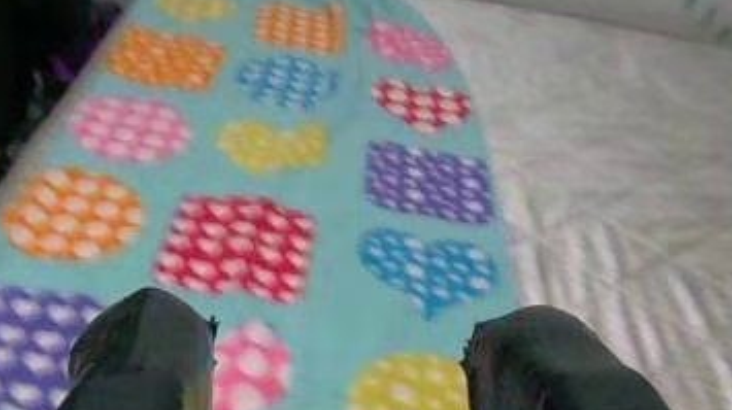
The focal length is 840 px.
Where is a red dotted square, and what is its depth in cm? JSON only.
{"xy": [234, 244], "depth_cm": 74.8}
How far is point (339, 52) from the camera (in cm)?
108.2
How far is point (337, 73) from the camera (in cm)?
103.7
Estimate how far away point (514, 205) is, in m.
0.869
